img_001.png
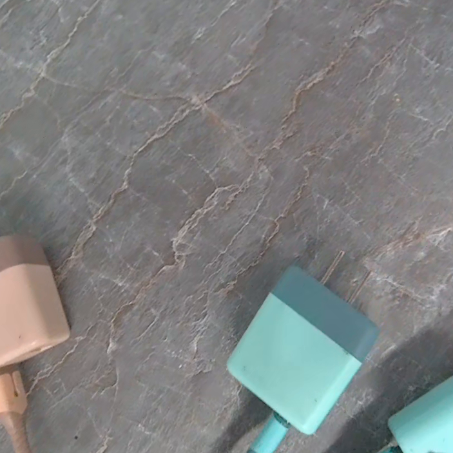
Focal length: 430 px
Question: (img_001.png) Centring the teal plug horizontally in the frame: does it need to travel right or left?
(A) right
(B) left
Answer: (B)

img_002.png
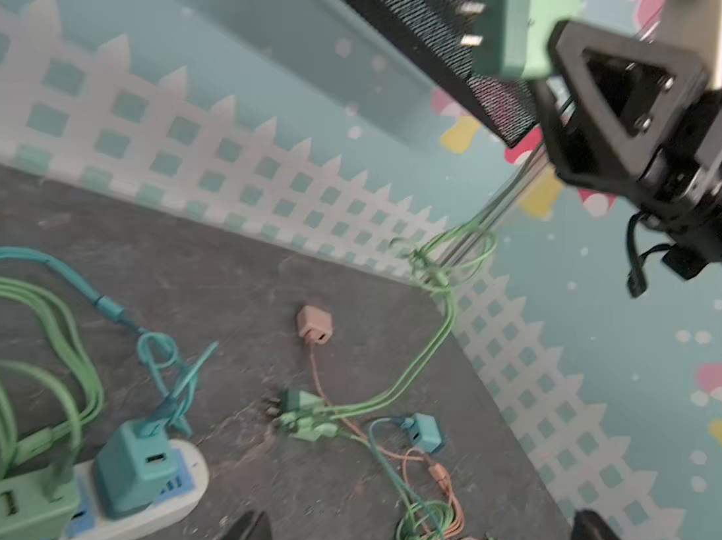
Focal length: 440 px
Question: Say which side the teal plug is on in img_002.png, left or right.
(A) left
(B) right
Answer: (A)

